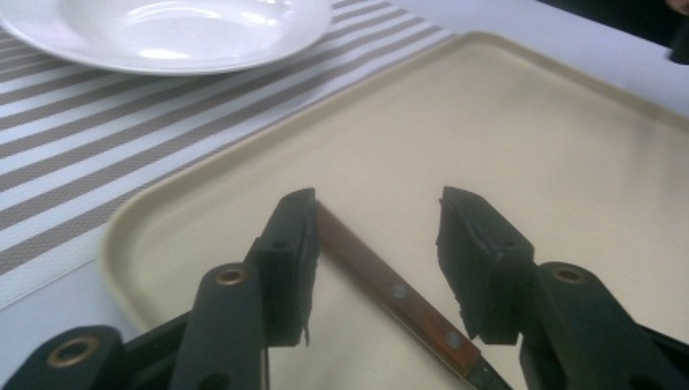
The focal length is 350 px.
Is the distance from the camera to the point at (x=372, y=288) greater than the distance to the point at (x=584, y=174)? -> no
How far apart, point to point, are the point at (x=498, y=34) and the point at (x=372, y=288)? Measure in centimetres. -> They're about 31.0 centimeters apart.
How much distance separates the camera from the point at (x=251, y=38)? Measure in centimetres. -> That's 27.8 centimeters.
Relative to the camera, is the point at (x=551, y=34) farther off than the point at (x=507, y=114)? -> yes
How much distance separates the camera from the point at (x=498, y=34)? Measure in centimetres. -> Around 34.4 centimeters.
